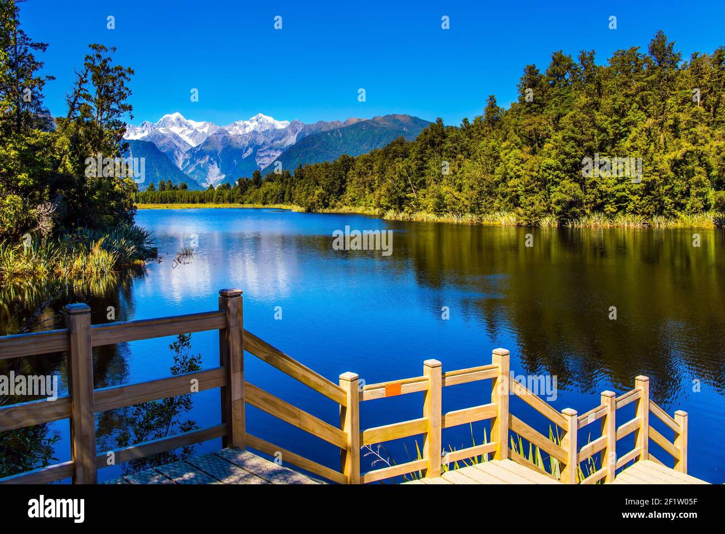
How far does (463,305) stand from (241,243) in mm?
31340

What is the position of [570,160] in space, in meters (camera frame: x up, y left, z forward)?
(10.95, -21.47, 56.78)

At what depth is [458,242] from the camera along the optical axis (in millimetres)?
45812

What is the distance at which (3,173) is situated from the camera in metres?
20.4

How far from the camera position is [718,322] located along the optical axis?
695 inches

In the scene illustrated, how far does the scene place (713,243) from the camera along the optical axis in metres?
38.3

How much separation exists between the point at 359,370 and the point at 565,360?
534 centimetres

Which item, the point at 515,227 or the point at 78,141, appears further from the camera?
the point at 515,227

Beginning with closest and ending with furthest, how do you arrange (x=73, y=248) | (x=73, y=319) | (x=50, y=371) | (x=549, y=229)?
(x=73, y=319)
(x=50, y=371)
(x=73, y=248)
(x=549, y=229)

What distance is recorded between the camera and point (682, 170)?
51.0 m

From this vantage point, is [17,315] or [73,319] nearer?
[73,319]

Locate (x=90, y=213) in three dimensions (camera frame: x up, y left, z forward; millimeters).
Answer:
(2777, 14030, 28422)

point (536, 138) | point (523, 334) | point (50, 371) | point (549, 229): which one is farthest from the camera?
point (536, 138)

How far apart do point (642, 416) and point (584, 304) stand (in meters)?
14.1

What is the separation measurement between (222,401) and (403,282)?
22.5m

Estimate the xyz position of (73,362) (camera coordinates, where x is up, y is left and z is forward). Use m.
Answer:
(-0.70, 2.14, 4.08)

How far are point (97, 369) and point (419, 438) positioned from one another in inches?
312

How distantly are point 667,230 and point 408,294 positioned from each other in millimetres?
35221

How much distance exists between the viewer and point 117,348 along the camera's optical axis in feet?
51.4

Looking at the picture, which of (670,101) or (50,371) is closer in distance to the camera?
(50,371)

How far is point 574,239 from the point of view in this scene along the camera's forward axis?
45281 mm

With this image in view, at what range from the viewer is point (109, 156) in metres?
30.7

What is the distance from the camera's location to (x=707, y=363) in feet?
45.2
